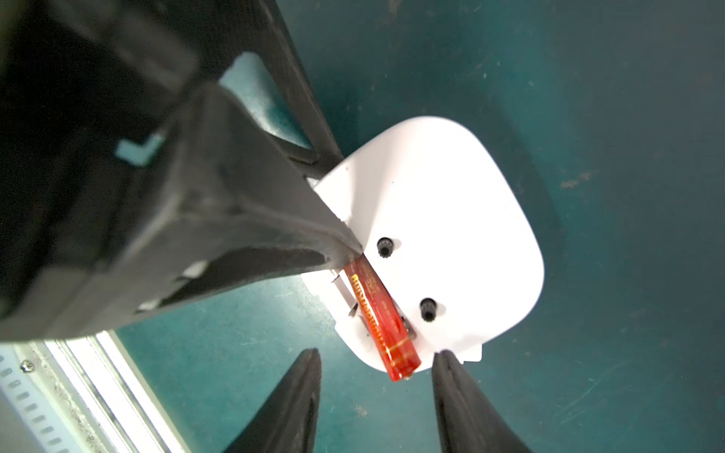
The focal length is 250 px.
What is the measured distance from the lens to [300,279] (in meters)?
0.160

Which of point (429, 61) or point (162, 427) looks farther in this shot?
point (162, 427)

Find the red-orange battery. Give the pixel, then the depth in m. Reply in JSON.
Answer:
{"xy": [380, 317], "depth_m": 0.109}

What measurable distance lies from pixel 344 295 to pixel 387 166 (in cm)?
5.6

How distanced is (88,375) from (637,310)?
1.218 feet

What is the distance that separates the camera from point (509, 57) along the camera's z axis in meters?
0.123

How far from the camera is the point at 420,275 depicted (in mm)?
109

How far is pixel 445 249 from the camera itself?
10.6cm

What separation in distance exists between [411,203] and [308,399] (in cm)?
7.6

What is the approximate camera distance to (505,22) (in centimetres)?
12.1

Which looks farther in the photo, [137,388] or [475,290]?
[137,388]

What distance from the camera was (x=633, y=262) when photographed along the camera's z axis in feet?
0.436

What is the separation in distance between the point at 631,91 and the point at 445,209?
0.107m

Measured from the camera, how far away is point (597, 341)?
0.467ft

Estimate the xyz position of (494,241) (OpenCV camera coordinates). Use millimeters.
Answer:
(52, 7, 103)

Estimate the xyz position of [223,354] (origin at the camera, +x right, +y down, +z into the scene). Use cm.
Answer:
(-10.1, 8.7, 17.9)

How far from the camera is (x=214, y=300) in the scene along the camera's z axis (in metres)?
0.172
